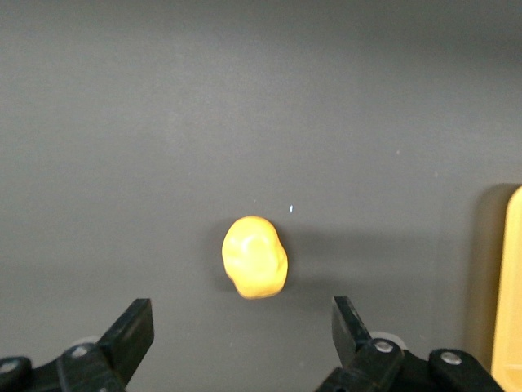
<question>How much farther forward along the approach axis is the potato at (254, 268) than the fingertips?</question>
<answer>~6.3 in</answer>
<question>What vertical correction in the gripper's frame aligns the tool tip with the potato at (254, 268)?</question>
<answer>down 0.9 in</answer>
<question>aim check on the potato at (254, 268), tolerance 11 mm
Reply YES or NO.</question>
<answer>NO</answer>
